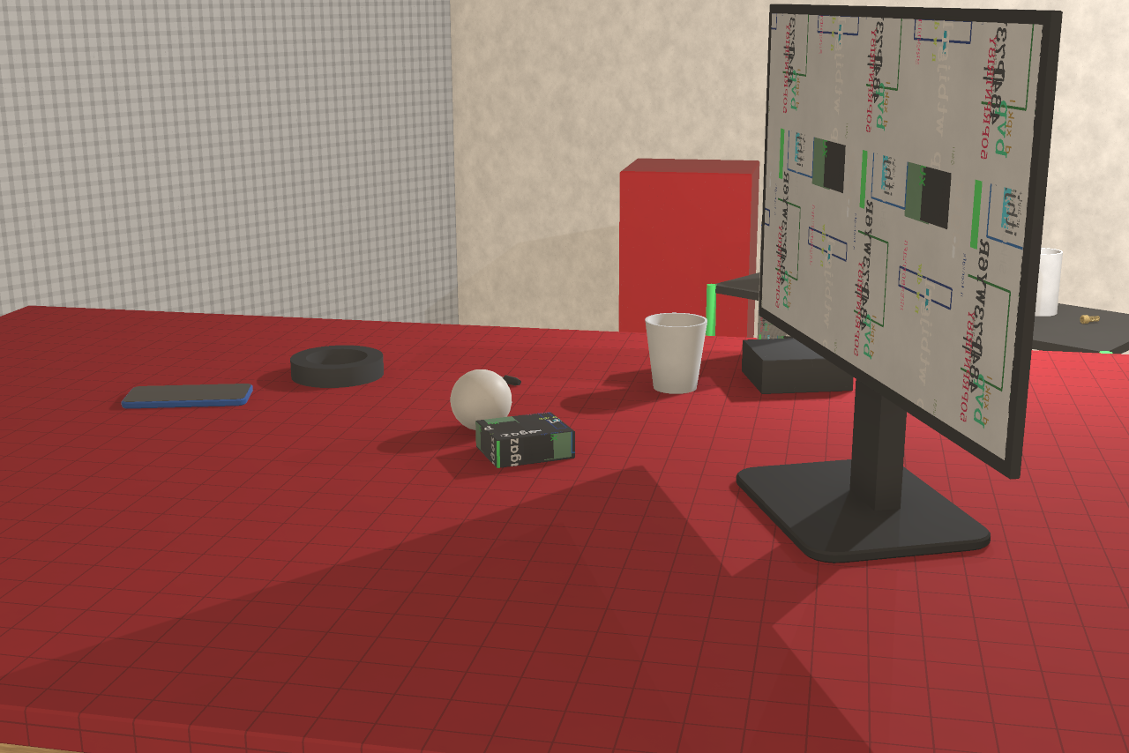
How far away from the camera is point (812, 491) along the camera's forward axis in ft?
4.172

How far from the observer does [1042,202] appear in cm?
91.8

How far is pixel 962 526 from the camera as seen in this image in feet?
3.893

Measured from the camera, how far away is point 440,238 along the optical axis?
5400 millimetres

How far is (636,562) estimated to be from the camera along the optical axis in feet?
3.746

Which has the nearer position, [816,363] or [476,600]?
[476,600]

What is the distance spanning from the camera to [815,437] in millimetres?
1455

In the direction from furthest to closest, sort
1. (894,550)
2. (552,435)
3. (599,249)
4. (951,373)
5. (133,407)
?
(599,249) > (133,407) > (552,435) > (894,550) > (951,373)

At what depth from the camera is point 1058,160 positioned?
3724 millimetres

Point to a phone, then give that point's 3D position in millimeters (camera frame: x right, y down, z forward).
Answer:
(188,396), at (-439, 23, 1588)

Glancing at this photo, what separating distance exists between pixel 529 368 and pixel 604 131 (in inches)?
126.29

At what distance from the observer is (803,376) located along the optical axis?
1.611m

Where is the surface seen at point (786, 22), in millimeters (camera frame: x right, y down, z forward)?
(217, -346, 1332)

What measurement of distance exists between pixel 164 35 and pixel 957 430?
3.851 m

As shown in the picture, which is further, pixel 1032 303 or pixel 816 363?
pixel 816 363

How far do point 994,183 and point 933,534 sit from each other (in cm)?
34.1

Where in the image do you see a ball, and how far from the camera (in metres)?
(480, 397), 1.447 metres

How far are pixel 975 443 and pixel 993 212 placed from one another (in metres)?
0.173

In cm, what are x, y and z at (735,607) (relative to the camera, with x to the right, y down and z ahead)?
(13.3, 17.9, 105.8)
